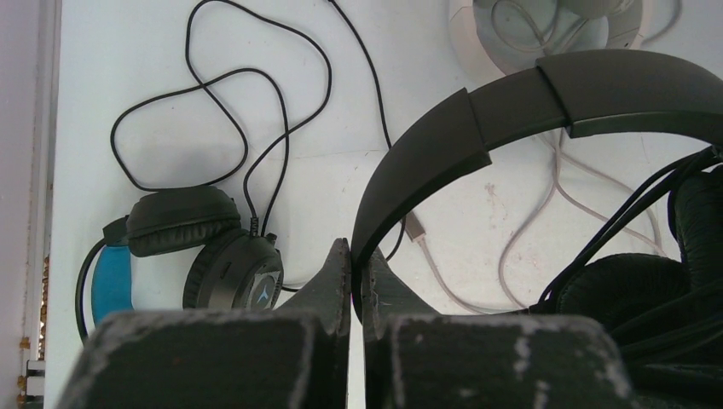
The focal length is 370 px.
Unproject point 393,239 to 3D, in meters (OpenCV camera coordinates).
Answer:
(0.031, 0.037, 0.391)

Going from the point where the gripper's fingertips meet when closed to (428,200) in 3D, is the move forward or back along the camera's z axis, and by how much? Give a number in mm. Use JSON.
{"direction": "forward", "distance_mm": 243}

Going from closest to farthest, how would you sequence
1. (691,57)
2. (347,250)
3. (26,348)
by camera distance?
1. (347,250)
2. (691,57)
3. (26,348)

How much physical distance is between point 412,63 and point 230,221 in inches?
10.01

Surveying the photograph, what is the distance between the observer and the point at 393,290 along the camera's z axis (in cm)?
9.3

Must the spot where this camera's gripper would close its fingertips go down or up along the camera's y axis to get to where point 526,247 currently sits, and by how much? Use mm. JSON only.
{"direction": "down", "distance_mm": 27}

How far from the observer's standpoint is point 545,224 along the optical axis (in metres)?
0.384

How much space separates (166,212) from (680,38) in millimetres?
541

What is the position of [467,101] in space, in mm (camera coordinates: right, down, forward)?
(25, -25, 88)

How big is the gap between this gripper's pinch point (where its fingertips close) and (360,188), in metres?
0.251

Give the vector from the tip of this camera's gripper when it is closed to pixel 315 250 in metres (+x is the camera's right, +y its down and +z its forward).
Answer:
(-0.051, 0.031, 0.248)

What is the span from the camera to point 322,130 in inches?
15.90

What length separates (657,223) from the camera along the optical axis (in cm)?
37.6

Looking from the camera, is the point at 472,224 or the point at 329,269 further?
the point at 472,224

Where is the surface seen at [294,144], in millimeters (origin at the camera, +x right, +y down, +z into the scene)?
(-77, -67, 405)

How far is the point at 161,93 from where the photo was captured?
0.419m

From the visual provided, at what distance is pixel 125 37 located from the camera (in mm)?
425

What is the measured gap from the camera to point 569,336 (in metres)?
0.033

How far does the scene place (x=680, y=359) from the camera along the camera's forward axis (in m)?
0.118

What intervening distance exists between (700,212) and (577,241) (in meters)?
0.295

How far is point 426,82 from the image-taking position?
400 mm

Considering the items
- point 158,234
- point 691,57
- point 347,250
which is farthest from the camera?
point 691,57

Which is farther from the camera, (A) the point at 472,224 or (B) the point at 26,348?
(B) the point at 26,348

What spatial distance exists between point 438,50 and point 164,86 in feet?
1.028

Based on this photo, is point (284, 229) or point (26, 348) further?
point (26, 348)

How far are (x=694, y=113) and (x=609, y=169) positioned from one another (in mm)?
365

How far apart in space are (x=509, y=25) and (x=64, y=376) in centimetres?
63.0
